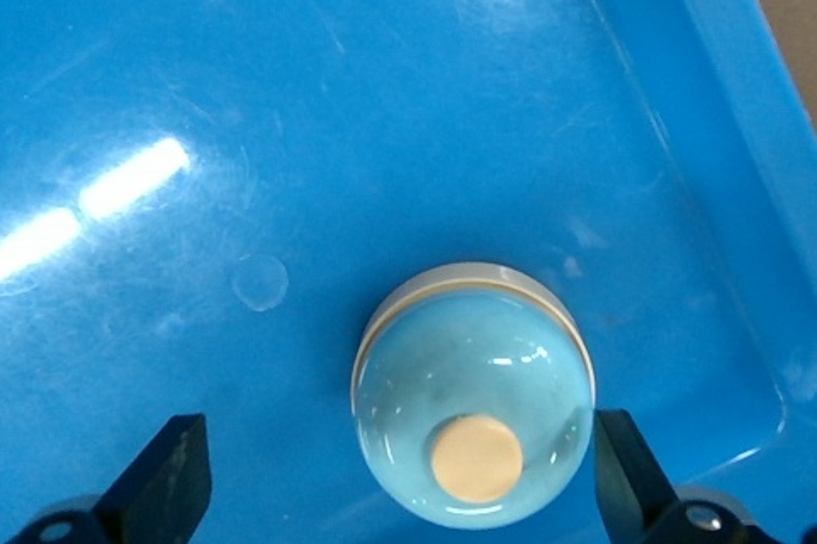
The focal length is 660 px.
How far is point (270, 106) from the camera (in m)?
0.173
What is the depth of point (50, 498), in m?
0.193
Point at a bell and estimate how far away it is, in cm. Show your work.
Location: (474, 393)
Edges: (473, 262), (473, 529)
Span in the image = 529 - 262 = 267 px
Real span ≈ 6.4 cm
Distance from the camera = focal length · real span / span in the image = 660 · 6.4 / 267 = 15.8 cm
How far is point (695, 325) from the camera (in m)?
0.180
